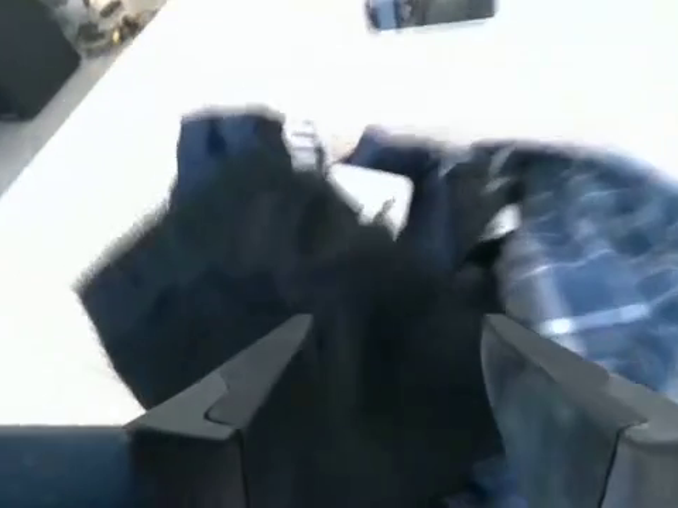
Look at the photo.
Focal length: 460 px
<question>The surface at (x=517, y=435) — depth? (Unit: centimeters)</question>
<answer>8.6 centimeters.</answer>
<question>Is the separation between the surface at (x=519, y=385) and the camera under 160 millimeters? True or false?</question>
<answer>true</answer>
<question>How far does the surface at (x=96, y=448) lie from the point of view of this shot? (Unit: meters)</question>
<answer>Maybe 0.035 meters.</answer>
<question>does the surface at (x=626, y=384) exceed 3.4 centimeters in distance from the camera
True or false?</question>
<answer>true</answer>
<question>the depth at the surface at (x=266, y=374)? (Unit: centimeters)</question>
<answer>I'd estimate 7.4 centimeters.</answer>
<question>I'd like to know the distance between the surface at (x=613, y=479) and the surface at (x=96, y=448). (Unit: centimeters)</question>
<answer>Around 6.2 centimeters, point to point.</answer>
